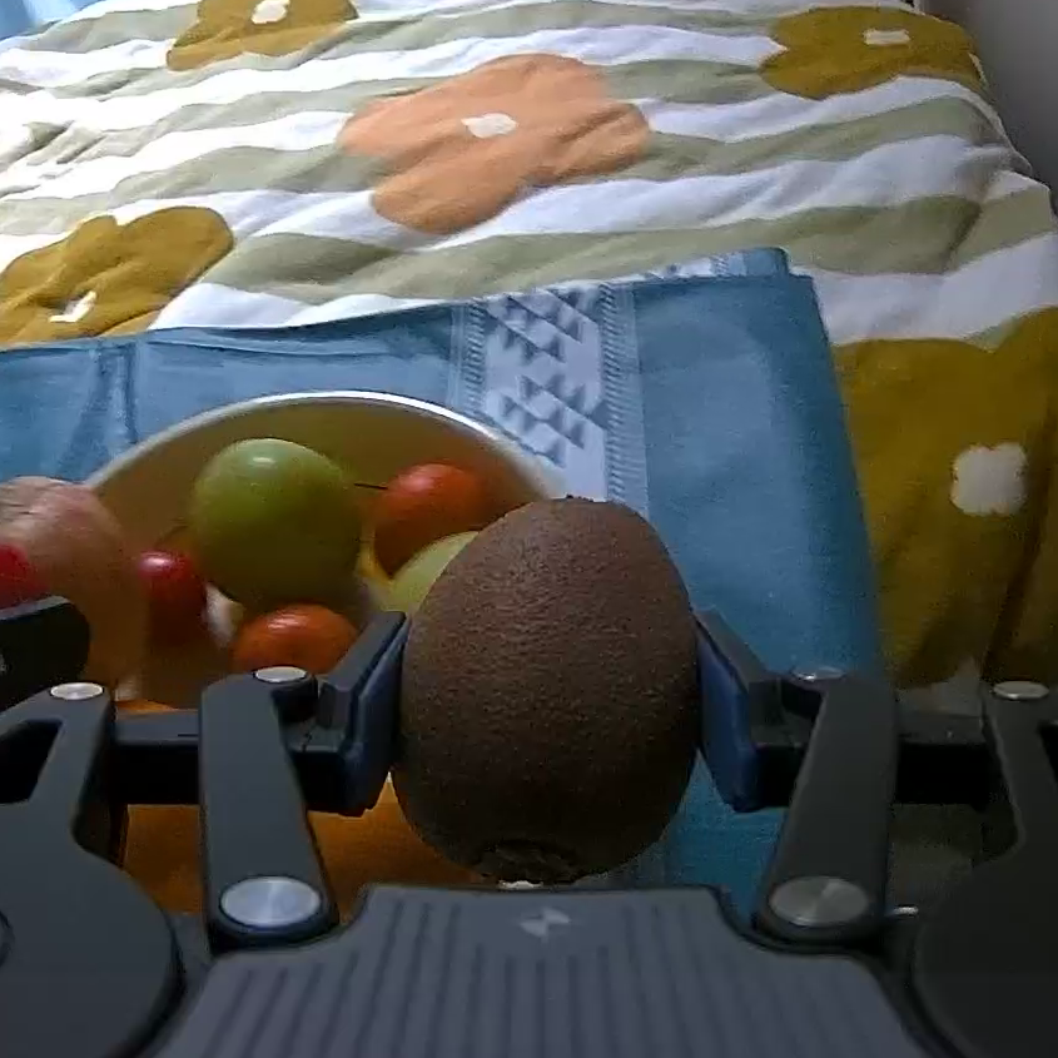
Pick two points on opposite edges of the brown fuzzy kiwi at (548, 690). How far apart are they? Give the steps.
True size ≈ 3.8 cm
Opposite edges: (402, 680), (697, 701)
Size in the image = sqrt((697 - 402)^2 + (701 - 680)^2) = 296 px
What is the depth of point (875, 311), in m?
0.60
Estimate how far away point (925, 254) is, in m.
0.63
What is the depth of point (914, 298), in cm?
60.3
